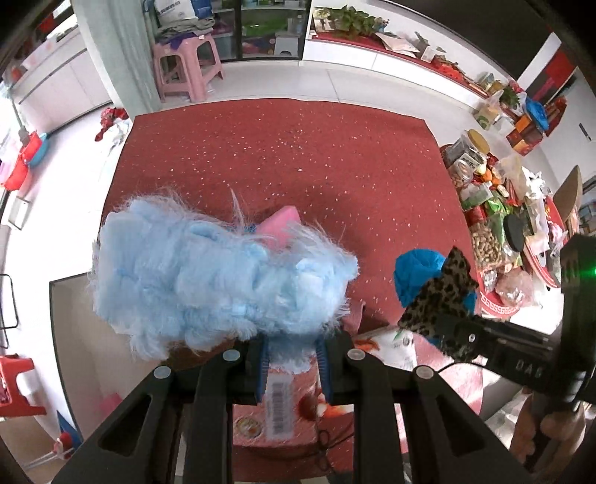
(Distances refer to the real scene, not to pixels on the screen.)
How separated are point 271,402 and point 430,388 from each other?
132mm

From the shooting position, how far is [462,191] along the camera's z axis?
0.620 metres

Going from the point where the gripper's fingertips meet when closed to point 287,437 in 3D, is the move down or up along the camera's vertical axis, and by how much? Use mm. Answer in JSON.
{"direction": "down", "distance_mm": 114}

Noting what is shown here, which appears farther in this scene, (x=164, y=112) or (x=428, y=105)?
(x=428, y=105)

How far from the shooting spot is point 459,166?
0.574 m

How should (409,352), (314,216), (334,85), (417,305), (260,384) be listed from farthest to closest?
(334,85) > (314,216) > (409,352) > (417,305) > (260,384)

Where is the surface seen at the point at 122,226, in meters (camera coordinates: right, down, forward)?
(-0.078, -0.013, 0.083)

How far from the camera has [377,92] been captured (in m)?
1.269

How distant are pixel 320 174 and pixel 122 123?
153.9 cm

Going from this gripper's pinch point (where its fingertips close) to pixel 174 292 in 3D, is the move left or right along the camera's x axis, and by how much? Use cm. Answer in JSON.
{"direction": "left", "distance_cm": 5.1}

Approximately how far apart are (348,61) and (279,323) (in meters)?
1.926

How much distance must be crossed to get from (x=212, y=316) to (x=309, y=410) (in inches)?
4.88

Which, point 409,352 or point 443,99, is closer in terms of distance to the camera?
point 409,352

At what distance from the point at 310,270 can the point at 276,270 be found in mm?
15

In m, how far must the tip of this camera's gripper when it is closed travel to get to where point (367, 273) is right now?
0.243

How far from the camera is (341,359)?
0.080 m

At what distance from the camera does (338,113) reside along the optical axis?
435mm

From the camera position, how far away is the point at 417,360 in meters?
0.312

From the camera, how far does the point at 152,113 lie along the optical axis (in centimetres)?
39.4

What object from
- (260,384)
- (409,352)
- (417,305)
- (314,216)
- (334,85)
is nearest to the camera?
(260,384)

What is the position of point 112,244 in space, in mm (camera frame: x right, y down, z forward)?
(-83, -4, 81)

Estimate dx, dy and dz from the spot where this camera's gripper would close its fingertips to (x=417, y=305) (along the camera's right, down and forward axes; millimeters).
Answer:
(98, 5, 26)

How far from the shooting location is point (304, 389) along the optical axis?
0.156 meters

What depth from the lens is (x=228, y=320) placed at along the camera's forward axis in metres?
0.092

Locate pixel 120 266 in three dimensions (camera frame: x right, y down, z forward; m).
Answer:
(-0.078, 0.006, 0.082)

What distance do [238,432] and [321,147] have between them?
445 mm

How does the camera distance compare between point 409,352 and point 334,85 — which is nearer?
point 409,352
